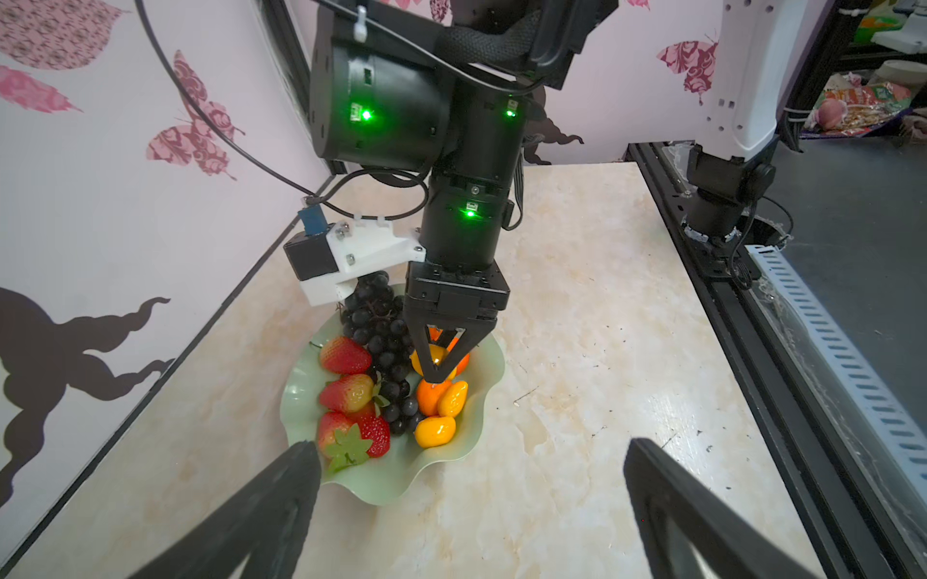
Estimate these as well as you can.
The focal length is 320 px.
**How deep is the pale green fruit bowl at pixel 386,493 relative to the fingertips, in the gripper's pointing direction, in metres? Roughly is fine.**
0.10 metres

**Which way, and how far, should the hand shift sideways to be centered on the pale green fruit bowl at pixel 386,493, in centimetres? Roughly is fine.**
left: 7 centimetres

